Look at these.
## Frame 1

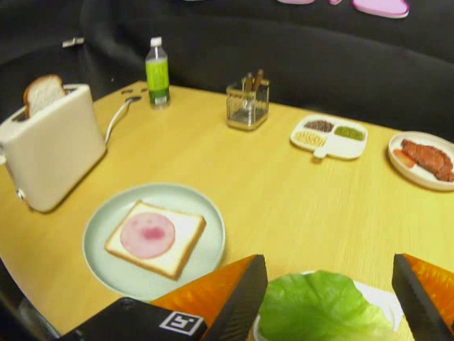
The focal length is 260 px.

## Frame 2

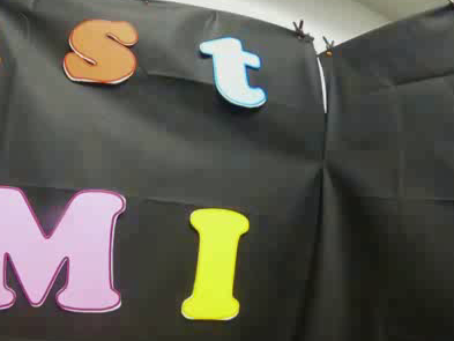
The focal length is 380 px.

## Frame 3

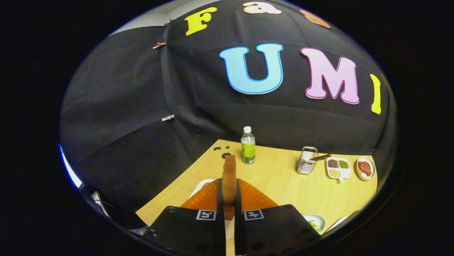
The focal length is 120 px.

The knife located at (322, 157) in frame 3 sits 12.5 inches from the camera.
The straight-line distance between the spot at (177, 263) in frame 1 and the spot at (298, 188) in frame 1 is 9.2 inches.
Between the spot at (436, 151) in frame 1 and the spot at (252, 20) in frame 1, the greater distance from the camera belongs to the spot at (252, 20) in frame 1.
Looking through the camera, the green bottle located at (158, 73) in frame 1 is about 26.0 inches away.
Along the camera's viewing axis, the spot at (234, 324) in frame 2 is 35.1 inches out.
